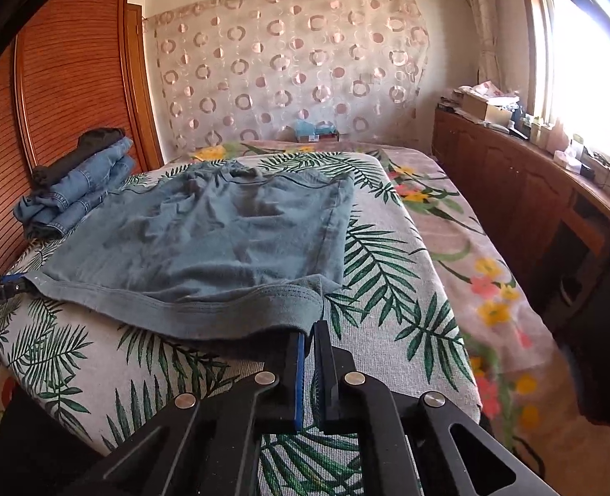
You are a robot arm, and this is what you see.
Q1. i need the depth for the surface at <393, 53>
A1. Approximately 149.5 centimetres.

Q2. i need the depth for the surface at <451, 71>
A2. Approximately 151.5 centimetres.

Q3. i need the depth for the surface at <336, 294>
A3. Approximately 17.6 centimetres.

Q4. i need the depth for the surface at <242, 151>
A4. Approximately 132.0 centimetres.

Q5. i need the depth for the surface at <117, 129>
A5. Approximately 40.4 centimetres.

